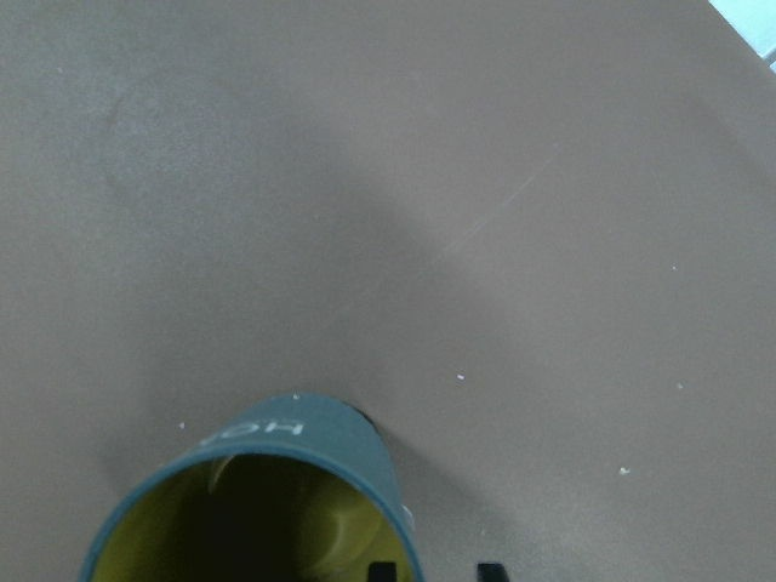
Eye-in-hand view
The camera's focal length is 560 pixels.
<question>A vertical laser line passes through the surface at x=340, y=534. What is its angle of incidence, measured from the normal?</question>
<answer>About 4 degrees</answer>
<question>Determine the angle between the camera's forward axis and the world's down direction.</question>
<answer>About 2 degrees</answer>
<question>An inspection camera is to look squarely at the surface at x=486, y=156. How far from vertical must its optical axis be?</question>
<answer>About 0 degrees</answer>
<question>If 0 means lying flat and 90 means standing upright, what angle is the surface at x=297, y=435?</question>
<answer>About 87 degrees</answer>
